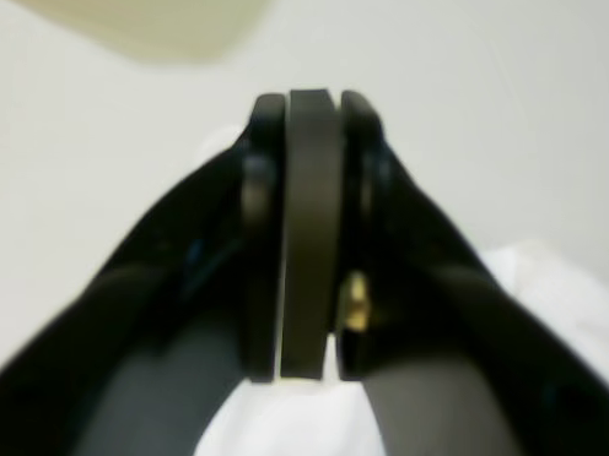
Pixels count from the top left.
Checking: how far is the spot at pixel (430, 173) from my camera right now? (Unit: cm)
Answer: 32.6 cm
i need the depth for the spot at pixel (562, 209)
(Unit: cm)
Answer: 33.3 cm
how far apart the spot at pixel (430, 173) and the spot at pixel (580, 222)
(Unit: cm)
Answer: 7.9 cm
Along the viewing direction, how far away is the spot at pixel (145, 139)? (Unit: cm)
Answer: 29.9 cm
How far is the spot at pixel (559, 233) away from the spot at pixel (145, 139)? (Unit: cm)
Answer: 20.2 cm
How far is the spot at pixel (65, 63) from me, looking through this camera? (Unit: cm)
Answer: 30.2 cm
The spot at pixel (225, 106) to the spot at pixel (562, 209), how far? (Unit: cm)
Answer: 17.5 cm
